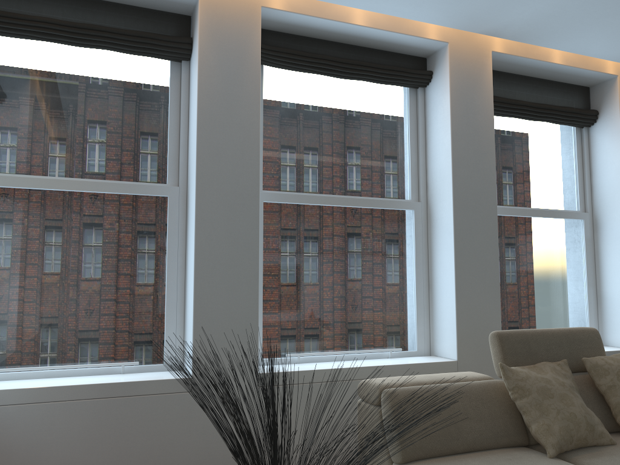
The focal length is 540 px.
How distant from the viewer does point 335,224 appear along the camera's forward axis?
12.8 feet

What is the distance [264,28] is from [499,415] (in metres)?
2.88

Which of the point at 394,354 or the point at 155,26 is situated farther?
the point at 394,354

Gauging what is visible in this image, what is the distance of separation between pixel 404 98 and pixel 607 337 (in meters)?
2.71

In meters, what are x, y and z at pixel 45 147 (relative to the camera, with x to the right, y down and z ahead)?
(-1.61, -0.52, 3.27)

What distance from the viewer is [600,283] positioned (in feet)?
15.5

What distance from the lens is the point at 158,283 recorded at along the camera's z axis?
11.2 feet

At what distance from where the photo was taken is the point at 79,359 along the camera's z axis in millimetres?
3196

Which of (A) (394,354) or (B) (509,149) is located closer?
(A) (394,354)

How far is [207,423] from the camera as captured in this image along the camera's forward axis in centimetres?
311

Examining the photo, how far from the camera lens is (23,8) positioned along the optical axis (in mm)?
3215

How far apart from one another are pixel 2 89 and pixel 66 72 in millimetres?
374

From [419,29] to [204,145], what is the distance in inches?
72.3

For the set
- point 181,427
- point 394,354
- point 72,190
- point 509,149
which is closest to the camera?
point 181,427

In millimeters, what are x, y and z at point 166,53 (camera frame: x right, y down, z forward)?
(-933, -1160, 3482)

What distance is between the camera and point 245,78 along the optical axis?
133 inches

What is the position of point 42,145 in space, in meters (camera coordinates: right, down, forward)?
(-1.63, -0.53, 3.26)

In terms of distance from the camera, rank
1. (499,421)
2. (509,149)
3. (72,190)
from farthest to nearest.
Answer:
(509,149) → (72,190) → (499,421)

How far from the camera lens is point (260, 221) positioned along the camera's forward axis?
3.68m

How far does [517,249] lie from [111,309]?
3200 millimetres

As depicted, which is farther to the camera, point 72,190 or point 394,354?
point 394,354

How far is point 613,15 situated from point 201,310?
3.30m

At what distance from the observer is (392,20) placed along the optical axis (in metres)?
3.83
